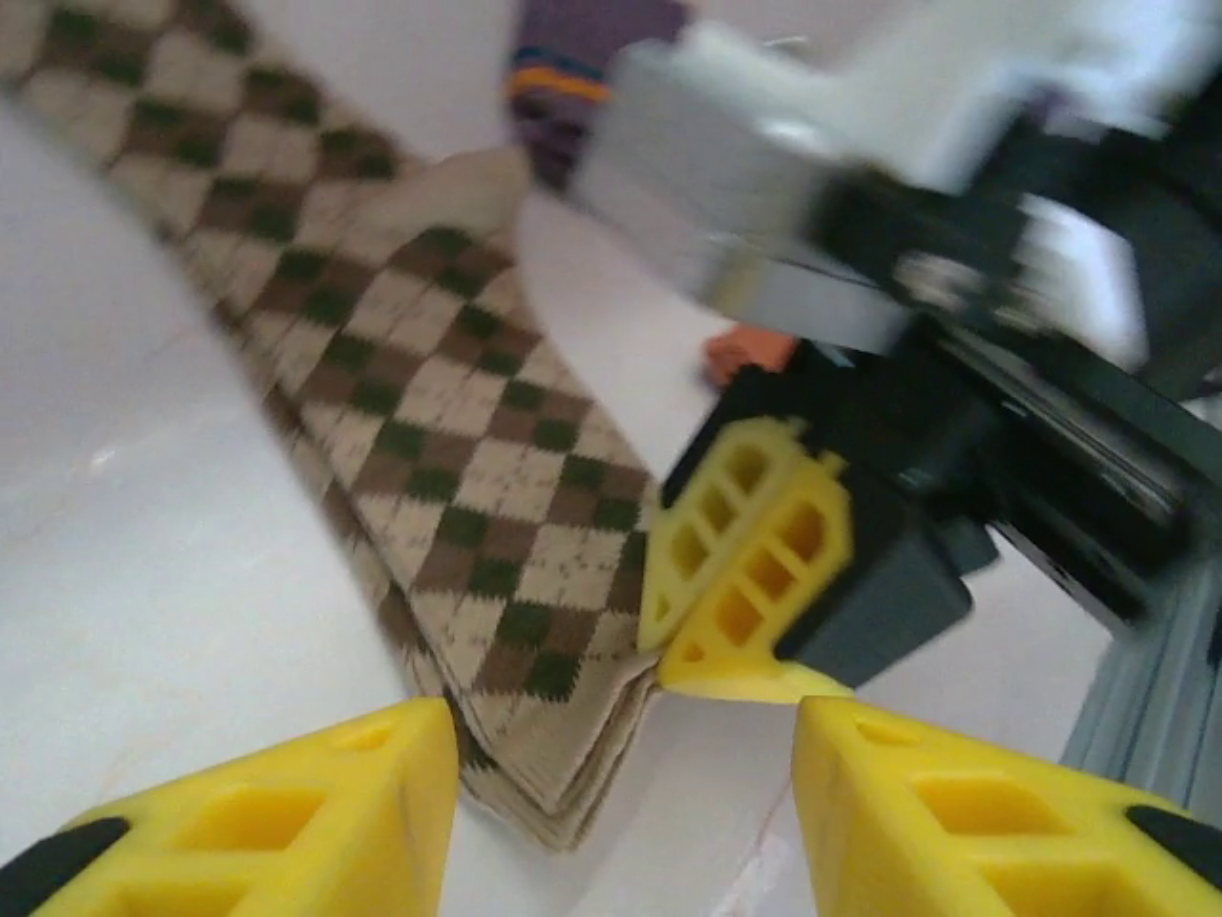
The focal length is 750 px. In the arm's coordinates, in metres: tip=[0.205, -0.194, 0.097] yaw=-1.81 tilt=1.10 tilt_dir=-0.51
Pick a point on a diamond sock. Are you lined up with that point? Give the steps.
Diamond sock: at (459, 478)
Spot straight below the gripper: (438, 824)
Gap right in the picture ~ -0.006 m (measured parallel to the ground, though from here the point appears right of the landing spot)
Gap up in the picture ~ 0.082 m
Picture right, in the arm's axes = (cos(yaw), sin(yaw)) = (cos(-1.81), sin(-1.81)) = (-0.237, -0.972)
Picture up, in the arm's axes = (-sin(yaw), cos(yaw)) = (0.972, -0.237)
Move = gap right * picture right + gap up * picture up = -0.006 * (-0.237, -0.972) + 0.082 * (0.972, -0.237) = (0.081, -0.014) m
Goal = tip + move = (0.205, -0.194) + (0.081, -0.014) = (0.286, -0.208) m
Length of the move = sqrt(0.081**2 + (-0.014)**2) = 0.082 m
Lined up (within 0.02 m)? 0.082 >= 0.02, so no
